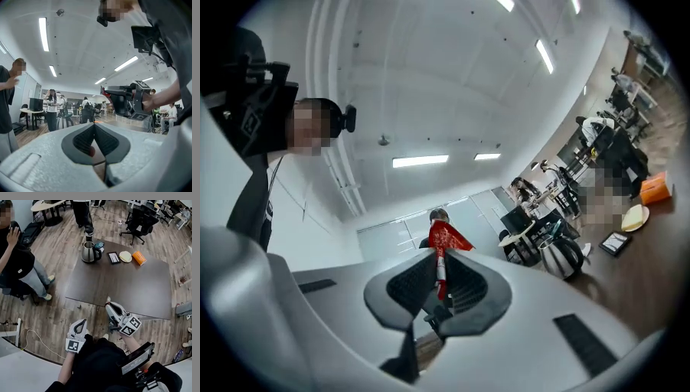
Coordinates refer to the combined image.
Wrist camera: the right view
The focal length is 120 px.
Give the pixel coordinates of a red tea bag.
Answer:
(445, 239)

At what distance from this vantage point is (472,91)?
90.45 inches

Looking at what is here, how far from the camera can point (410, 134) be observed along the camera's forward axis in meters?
2.570

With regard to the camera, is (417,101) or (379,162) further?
(379,162)

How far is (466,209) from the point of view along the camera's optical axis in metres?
3.363

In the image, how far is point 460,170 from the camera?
4.418 metres

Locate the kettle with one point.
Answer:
(563,257)

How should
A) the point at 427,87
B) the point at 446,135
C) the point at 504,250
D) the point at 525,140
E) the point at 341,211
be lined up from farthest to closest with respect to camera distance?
the point at 525,140 > the point at 446,135 > the point at 504,250 > the point at 341,211 > the point at 427,87

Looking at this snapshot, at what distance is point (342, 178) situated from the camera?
1.473 meters

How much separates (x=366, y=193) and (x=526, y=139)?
5651 millimetres

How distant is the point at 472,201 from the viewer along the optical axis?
364.1 cm

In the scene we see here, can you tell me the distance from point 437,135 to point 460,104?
100.4cm

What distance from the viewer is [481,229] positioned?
9.984ft

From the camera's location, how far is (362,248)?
1.933 m

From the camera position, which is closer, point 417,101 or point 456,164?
point 417,101

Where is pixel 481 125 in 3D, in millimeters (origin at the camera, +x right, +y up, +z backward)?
(1245, 2207, -3332)

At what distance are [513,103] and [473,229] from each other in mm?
4317

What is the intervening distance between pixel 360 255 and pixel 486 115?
15.914ft

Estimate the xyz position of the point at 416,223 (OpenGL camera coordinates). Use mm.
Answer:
(-640, -721, -2692)
